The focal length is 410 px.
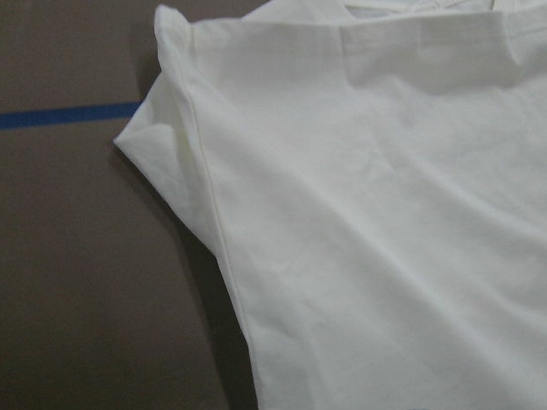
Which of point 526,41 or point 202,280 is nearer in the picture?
point 202,280

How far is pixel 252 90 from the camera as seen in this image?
255mm

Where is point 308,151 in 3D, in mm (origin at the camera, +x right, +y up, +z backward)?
(21, 32, -247)

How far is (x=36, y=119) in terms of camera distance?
0.735 feet

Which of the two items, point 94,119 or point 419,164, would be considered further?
point 419,164

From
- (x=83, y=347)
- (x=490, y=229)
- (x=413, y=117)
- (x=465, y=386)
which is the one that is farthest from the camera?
(x=413, y=117)

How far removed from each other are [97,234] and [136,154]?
4.8 centimetres

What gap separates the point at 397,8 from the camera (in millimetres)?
310

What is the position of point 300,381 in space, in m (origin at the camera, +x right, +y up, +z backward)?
(0.013, -0.088, -0.203)

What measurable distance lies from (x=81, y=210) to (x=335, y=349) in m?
0.150

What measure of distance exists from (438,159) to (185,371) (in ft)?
0.658

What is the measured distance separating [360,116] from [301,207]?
0.082 meters

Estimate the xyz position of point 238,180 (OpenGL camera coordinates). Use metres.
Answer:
(-0.019, 0.014, -0.227)

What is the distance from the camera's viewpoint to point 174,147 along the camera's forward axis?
0.752ft

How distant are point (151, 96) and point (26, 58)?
7.5 centimetres

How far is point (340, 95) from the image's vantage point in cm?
27.0

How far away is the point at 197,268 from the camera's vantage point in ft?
0.710

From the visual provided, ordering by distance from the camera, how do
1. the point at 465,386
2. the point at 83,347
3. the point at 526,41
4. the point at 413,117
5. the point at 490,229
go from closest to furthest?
the point at 83,347 < the point at 465,386 < the point at 490,229 < the point at 413,117 < the point at 526,41

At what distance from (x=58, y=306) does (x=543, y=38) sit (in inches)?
15.82

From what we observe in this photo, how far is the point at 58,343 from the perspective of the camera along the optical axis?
0.191 m

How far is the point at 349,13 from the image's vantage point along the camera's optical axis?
29.7cm

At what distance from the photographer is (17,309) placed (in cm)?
19.2
